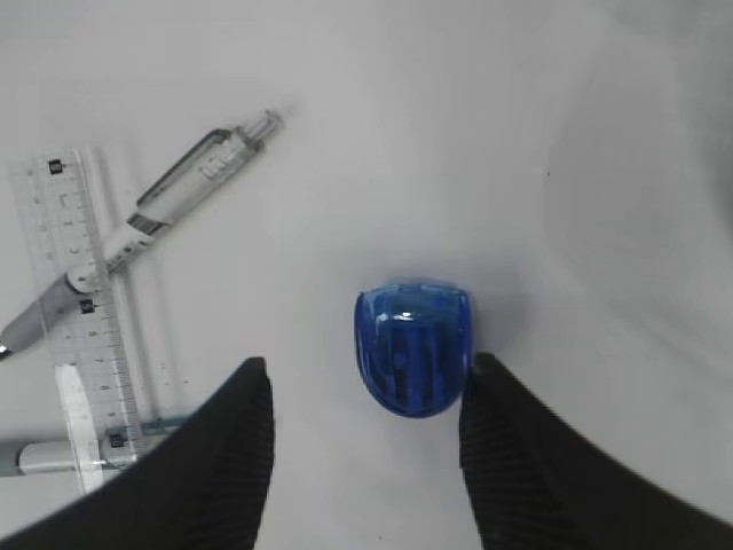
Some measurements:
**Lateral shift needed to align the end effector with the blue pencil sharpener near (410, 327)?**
1.6 centimeters right.

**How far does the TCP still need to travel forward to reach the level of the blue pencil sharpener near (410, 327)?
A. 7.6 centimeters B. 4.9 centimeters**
B.

